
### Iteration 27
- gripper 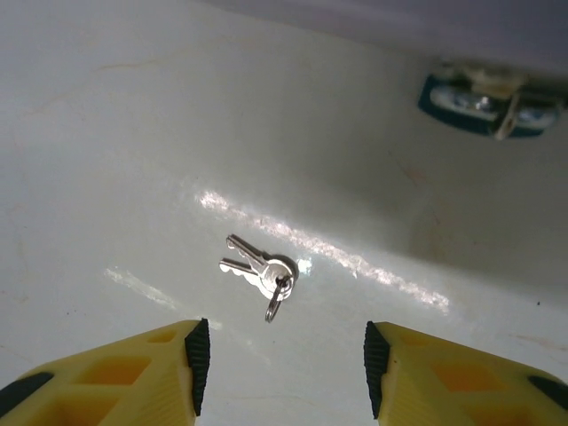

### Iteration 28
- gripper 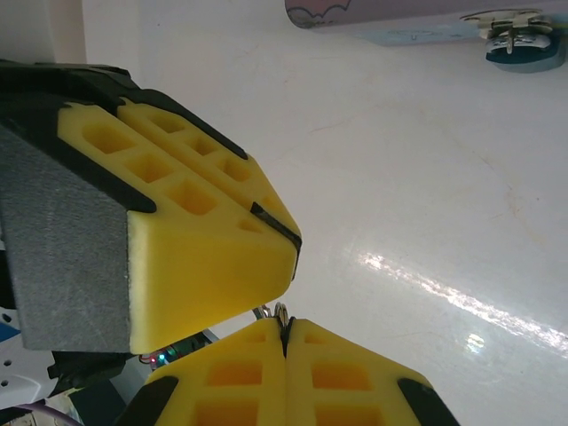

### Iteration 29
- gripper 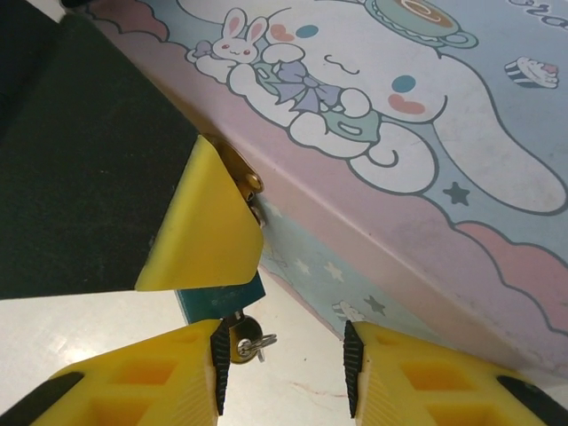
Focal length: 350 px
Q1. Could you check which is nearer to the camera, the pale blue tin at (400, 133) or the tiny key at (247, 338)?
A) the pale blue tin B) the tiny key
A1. A)

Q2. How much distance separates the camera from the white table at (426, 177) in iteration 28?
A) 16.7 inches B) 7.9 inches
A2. B)

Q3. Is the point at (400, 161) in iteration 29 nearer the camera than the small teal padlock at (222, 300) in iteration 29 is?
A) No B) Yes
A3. B)

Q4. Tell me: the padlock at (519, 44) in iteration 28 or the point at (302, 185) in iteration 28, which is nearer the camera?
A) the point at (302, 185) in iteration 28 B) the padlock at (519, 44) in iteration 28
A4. B)

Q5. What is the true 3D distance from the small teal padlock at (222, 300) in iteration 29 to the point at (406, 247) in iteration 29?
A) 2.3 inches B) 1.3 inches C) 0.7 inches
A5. A)

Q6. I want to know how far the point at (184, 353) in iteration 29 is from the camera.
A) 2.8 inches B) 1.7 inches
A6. A)

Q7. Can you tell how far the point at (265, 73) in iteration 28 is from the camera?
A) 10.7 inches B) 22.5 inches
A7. A)

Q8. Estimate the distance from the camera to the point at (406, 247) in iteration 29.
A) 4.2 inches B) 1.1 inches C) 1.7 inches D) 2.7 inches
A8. D)

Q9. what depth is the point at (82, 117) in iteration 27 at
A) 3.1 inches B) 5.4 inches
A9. B)

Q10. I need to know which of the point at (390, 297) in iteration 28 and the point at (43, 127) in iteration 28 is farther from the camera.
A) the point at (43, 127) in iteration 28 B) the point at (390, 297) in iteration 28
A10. B)

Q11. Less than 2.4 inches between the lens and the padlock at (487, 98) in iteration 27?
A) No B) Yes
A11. A)

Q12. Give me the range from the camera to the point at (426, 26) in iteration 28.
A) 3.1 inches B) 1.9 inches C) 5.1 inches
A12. C)

